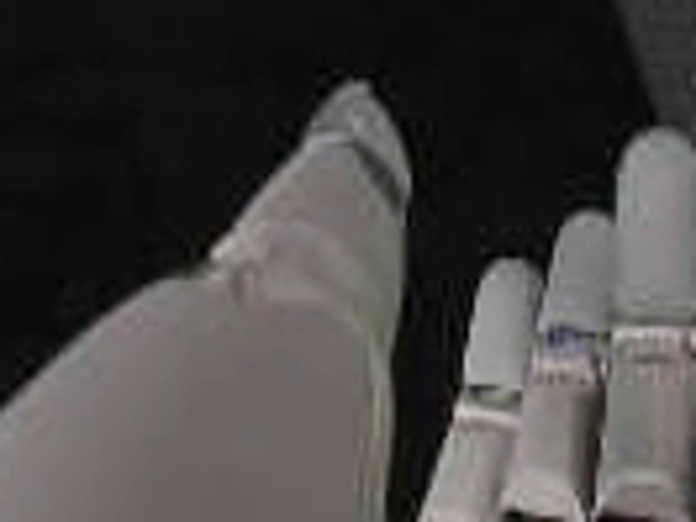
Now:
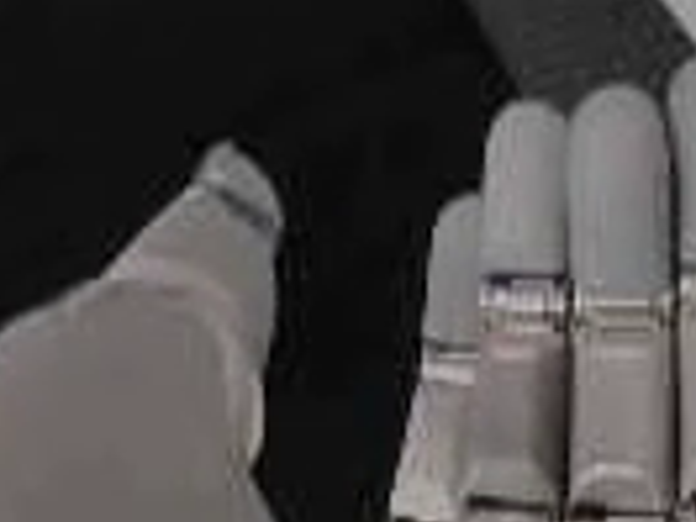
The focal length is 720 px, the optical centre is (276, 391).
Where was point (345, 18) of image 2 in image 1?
out of view
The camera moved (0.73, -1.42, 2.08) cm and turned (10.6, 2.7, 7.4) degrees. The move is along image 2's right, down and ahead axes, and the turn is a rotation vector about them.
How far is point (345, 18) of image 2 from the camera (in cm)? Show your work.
Match in image 1: out of view, so can't triangulate
Estimated depth ≈ 89.3 cm
